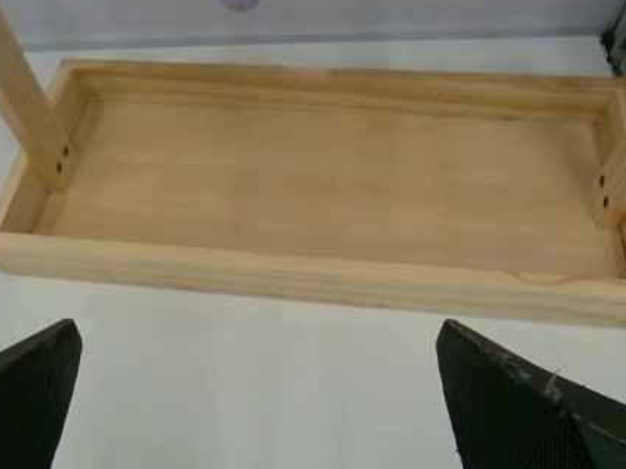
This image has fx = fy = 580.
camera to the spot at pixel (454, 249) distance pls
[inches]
20.7

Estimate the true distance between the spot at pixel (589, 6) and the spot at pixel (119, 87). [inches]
21.1

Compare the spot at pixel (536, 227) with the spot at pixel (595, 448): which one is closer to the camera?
spot at pixel (595, 448)

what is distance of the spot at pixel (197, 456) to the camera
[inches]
17.0

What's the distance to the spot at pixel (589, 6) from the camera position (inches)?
27.2

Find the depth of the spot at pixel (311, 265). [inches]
18.3

